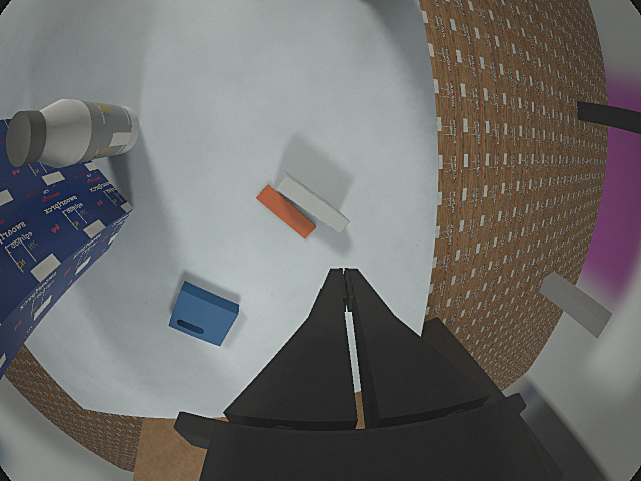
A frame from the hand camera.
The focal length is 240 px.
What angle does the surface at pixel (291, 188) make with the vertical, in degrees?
90
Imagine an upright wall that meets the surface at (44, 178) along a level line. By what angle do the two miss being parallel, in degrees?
0
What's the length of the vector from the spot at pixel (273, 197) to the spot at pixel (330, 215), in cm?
5
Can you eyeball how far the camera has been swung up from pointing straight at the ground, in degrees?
27
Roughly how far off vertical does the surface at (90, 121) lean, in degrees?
0
